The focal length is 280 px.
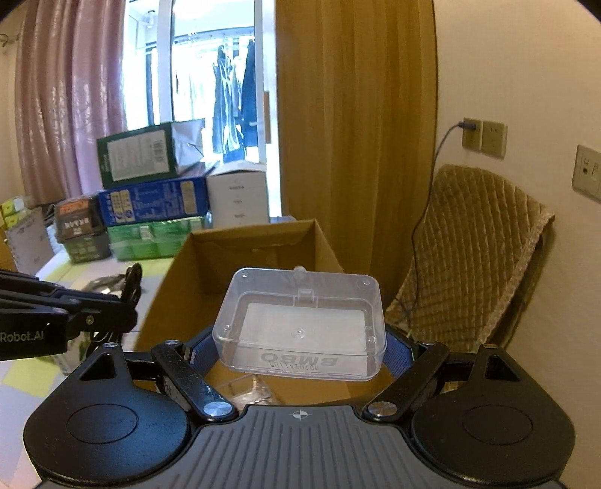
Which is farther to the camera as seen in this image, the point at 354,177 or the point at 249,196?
the point at 354,177

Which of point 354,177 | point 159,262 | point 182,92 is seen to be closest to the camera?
point 159,262

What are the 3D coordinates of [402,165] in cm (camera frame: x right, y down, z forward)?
(32.7, -30.2, 81.8)

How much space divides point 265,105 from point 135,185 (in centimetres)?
66.9

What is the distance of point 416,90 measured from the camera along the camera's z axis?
70.1 cm

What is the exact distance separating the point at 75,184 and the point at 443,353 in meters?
2.01

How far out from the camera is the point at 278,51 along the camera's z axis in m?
0.61

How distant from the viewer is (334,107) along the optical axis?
0.70 m

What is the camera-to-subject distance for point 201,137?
2.369ft

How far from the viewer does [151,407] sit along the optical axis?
52 mm

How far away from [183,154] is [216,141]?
1635 mm

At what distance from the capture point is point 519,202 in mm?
441

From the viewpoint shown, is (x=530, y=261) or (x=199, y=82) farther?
(x=199, y=82)

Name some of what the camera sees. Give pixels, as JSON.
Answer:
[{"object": "clear plastic case", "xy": [301, 324]}]

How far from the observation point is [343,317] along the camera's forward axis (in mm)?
128

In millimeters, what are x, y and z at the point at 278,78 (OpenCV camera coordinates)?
(-55, -489, 646)

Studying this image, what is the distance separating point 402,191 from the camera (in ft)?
2.83

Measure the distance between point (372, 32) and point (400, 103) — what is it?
0.24m
